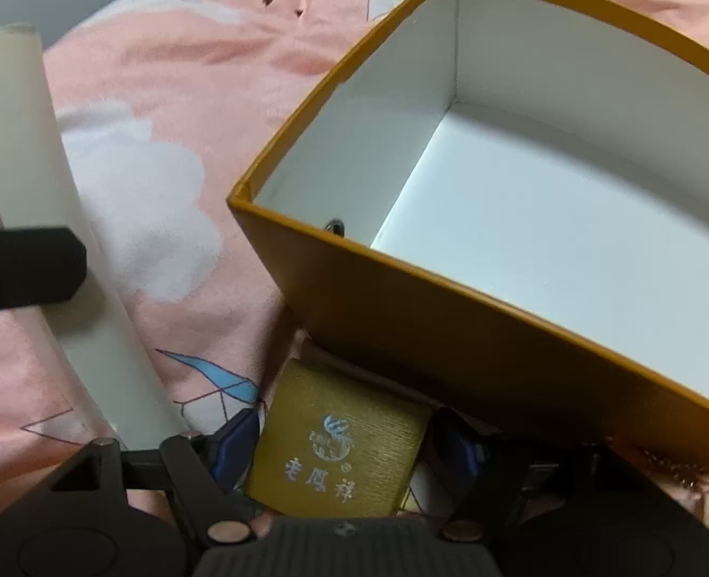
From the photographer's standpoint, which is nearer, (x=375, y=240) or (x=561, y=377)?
(x=561, y=377)

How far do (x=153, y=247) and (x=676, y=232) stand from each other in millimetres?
303

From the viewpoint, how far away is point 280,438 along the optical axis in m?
0.12

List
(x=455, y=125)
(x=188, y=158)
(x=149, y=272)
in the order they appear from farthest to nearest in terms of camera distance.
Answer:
(x=455, y=125), (x=188, y=158), (x=149, y=272)

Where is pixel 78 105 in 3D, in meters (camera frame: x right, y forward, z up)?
(-0.161, 0.176, 0.112)

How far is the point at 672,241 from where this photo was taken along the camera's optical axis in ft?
0.66

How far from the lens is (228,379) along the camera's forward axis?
156mm

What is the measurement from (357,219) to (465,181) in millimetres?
95

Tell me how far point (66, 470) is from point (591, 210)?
277mm

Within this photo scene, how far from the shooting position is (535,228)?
0.22 metres

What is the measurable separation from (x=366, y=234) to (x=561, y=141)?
168mm

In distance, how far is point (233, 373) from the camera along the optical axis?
6.19 inches

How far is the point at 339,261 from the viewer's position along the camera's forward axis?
0.331 feet

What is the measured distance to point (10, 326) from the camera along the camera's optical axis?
114mm

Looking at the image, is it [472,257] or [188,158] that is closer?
[188,158]

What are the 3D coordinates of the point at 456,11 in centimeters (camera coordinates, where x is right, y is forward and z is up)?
(6.5, 20.4, 17.7)

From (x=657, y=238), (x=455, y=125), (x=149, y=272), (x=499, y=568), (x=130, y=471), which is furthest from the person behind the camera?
(x=455, y=125)

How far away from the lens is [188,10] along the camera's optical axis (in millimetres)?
257

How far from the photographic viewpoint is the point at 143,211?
0.15 metres

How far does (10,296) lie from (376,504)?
0.12m

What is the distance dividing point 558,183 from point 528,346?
0.19 meters

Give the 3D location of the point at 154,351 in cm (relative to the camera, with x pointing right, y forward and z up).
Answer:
(-7.8, 14.2, -2.4)
